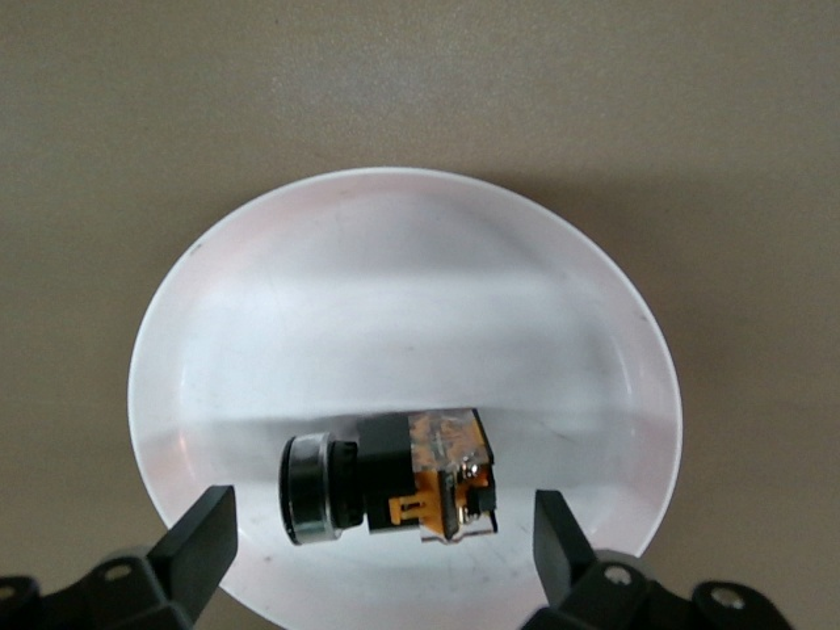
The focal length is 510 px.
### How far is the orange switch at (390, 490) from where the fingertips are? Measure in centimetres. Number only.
1.1

